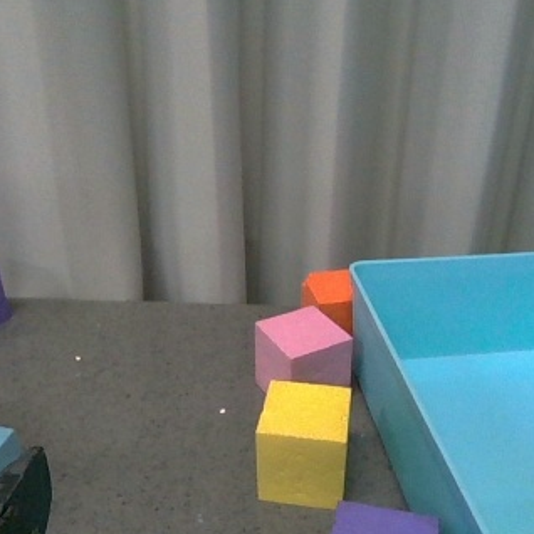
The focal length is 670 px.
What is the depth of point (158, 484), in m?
0.48
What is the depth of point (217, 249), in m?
0.69
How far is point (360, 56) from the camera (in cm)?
60.6
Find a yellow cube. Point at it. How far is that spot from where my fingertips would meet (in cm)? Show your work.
Where the fingertips would meet: pixel (308, 465), depth ~ 10.0 cm
Yellow cube: pixel (301, 434), depth ~ 42.4 cm
Forward = object depth - fingertip depth = 42.4 - 10.0 = 32.4 cm
Right of the fingertips ~ 2.1 cm
Down from the fingertips ~ 5.3 cm
Total distance = sqrt(forward**2 + right**2 + down**2) = sqrt(32.4**2 + 2.1**2 + 5.3**2) = 32.9 cm
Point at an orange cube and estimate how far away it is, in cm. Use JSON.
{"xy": [328, 289], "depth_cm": 61.1}
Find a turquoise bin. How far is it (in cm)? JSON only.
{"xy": [507, 366], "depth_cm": 60.2}
